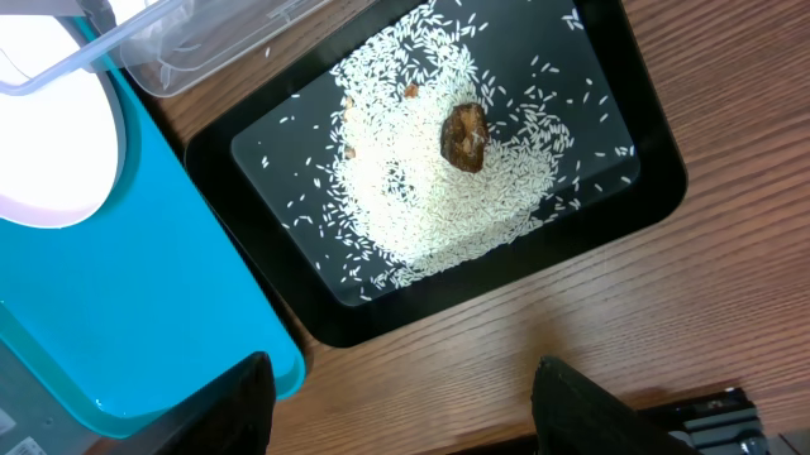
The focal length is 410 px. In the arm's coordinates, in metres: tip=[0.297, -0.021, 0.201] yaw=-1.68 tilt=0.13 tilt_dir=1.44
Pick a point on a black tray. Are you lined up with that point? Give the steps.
Black tray: at (344, 321)
Spot straight below the gripper: (442, 159)
Error right in the image ≈ -0.073 m
Error up in the image ≈ -0.141 m
Image right, in the arm's axes = (cos(yaw), sin(yaw)) = (cos(-1.68), sin(-1.68)) = (-0.109, -0.994)
Image up, in the arm's axes = (-sin(yaw), cos(yaw)) = (0.994, -0.109)
Move = error right * image right + error up * image up = -0.073 * (-0.109, -0.994) + (-0.141) * (0.994, -0.109) = (-0.132, 0.088) m
Goal = tip + move = (0.297, -0.021) + (-0.132, 0.088) = (0.165, 0.067) m
Distance to move = sqrt((-0.132)^2 + 0.088^2) = 0.159 m
Lined up (within 0.02 m)? 0.159 >= 0.02, so no
